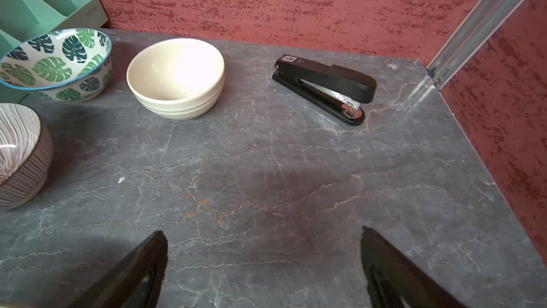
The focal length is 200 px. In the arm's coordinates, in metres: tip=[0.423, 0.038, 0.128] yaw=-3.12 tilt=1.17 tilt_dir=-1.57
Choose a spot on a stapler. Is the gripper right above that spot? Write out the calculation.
Stapler: at (324, 88)
Going straight down, the gripper lands at: (255, 274)
Error right in the picture ≈ 0.094 m
Error up in the picture ≈ 0.202 m
Picture right, in the arm's axes = (cos(yaw), sin(yaw)) = (cos(-3.12), sin(-3.12)) = (-1.000, -0.022)
Picture up, in the arm's axes = (-sin(yaw), cos(yaw)) = (0.022, -1.000)
Move = error right × picture right + error up × picture up = 0.094 × (-1.000, -0.022) + 0.202 × (0.022, -1.000) = (-0.090, -0.204) m
Target = tip + move = (0.423, 0.038) + (-0.090, -0.204) = (0.333, -0.166) m
Distance to move = √((-0.090)² + (-0.204)²) = 0.223 m
Lined up (within 0.02 m)? 0.223 ≥ 0.02, so no
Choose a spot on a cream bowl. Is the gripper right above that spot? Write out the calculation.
Cream bowl: at (175, 78)
Going straight down, the gripper lands at: (255, 274)
Error right in the picture ≈ -0.120 m
Error up in the picture ≈ 0.216 m
Picture right, in the arm's axes = (cos(yaw), sin(yaw)) = (cos(-3.12), sin(-3.12)) = (-1.000, -0.022)
Picture up, in the arm's axes = (-sin(yaw), cos(yaw)) = (0.022, -1.000)
Move = error right × picture right + error up × picture up = -0.120 × (-1.000, -0.022) + 0.216 × (0.022, -1.000) = (0.125, -0.213) m
Target = tip + move = (0.423, 0.038) + (0.125, -0.213) = (0.548, -0.175) m
Distance to move = √(0.125² + (-0.213)²) = 0.247 m
Lined up (within 0.02 m)? 0.247 ≥ 0.02, so no
